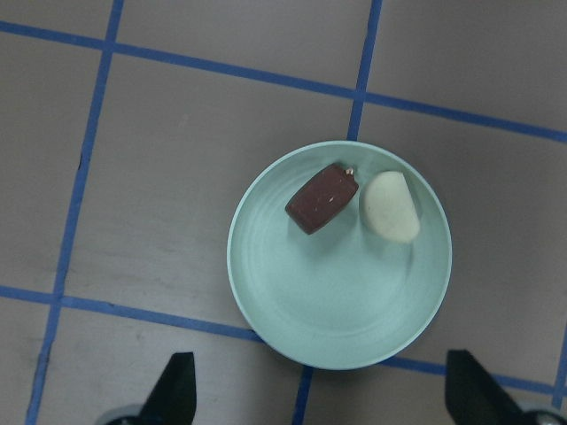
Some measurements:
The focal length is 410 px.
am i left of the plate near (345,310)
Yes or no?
Yes
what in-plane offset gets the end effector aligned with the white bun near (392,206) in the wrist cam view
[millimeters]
79 millimeters to the right, 43 millimeters up
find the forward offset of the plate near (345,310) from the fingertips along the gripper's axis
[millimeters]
About 220 millimeters
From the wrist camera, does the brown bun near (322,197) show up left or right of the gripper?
Right
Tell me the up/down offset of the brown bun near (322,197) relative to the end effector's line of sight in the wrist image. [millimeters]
51 millimeters up
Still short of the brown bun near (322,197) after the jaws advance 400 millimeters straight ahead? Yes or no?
No
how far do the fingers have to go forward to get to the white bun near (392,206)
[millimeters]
About 195 millimeters
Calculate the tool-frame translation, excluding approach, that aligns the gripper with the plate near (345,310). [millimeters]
44 millimeters to the right, 57 millimeters down
